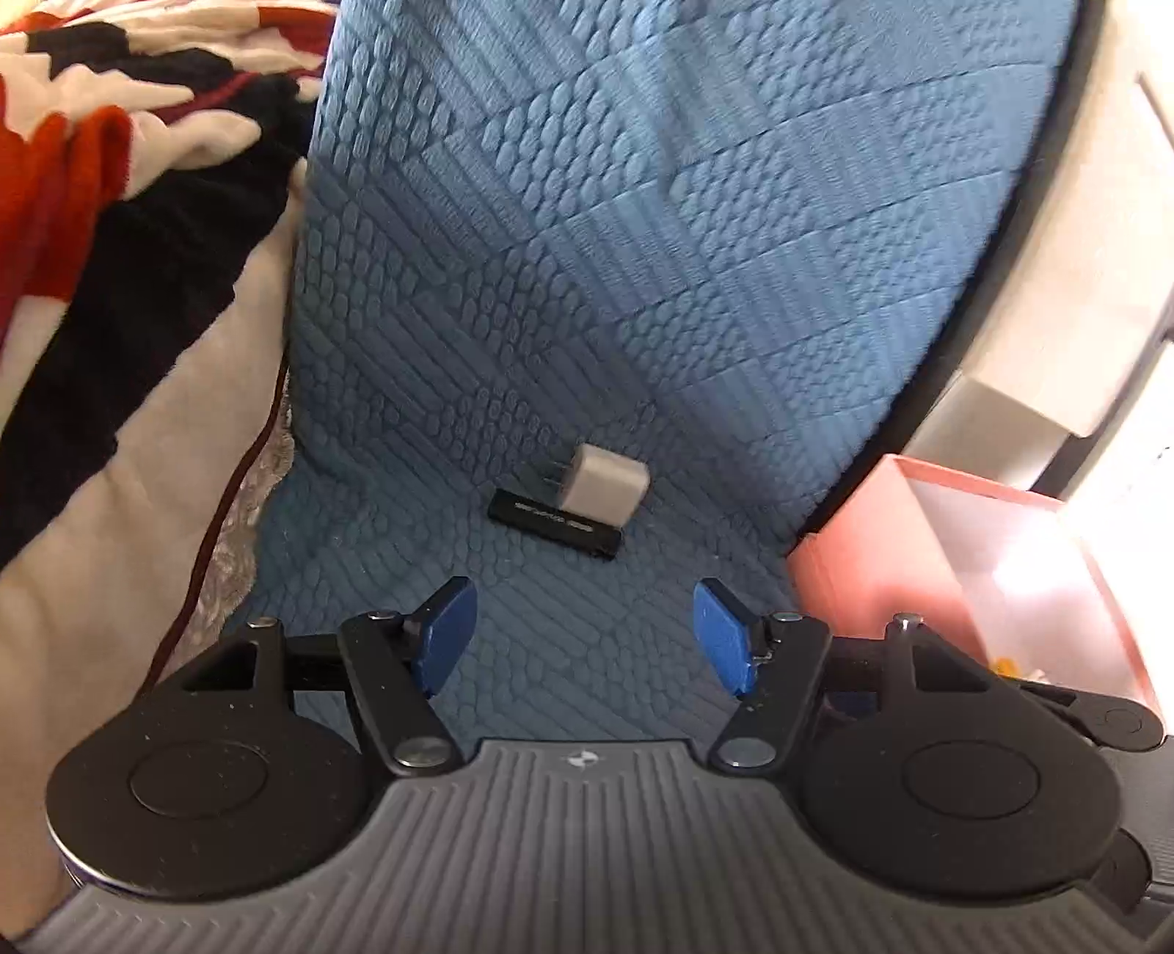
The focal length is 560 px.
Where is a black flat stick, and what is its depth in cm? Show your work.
Position in the image: (556, 523)
Edge pixels: (490, 502), (619, 547)
Span in the image = √((619 - 490)² + (547 - 502)²) = 137 px
Actual span ≈ 8.0 cm
Distance = focal length × actual span / span in the image = 560 × 8.0 / 137 = 32.7 cm
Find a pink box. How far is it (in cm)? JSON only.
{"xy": [844, 580], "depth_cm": 35.5}
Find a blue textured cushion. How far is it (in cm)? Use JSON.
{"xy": [661, 243], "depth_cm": 23.8}
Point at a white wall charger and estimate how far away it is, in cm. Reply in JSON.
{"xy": [606, 485], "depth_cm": 32.0}
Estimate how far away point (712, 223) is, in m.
0.233
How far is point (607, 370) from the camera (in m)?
0.284
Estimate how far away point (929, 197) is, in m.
0.219
